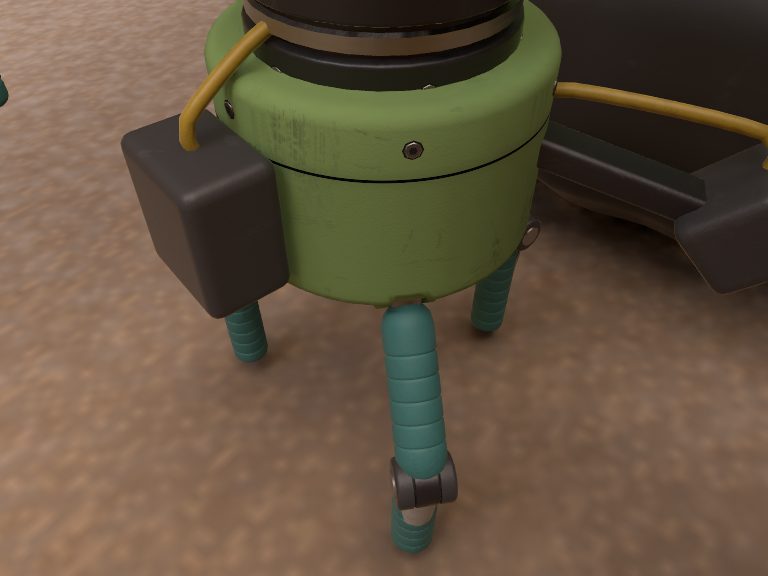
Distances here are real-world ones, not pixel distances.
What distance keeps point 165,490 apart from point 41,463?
5.1 cm

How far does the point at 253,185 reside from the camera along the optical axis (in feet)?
0.428

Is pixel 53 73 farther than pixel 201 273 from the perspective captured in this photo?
Yes

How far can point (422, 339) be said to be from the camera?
161mm

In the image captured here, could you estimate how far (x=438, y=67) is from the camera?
126mm

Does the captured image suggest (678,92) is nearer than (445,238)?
No

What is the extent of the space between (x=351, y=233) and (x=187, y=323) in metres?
0.175

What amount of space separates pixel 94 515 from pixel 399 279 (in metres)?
0.149

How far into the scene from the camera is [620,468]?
0.229m

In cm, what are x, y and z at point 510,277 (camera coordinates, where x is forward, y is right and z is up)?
(25.5, 5.0, 0.4)

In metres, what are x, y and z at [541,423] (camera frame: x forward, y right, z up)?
(0.245, 0.060, -0.052)

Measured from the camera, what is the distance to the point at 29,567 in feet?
0.685

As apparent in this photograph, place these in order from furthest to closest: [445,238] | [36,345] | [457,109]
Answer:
1. [36,345]
2. [445,238]
3. [457,109]

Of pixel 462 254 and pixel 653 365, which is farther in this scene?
pixel 653 365

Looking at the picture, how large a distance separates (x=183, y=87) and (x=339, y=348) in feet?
1.010

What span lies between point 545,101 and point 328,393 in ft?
0.514

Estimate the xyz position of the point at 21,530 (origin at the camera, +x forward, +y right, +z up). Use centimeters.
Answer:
(21.9, -12.3, -8.2)

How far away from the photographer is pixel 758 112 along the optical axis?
0.230 m

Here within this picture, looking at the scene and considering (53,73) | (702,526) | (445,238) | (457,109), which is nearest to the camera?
(457,109)

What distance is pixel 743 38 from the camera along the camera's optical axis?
0.223m

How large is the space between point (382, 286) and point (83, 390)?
6.78 inches

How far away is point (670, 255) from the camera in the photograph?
0.319m

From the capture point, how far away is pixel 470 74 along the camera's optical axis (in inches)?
5.13
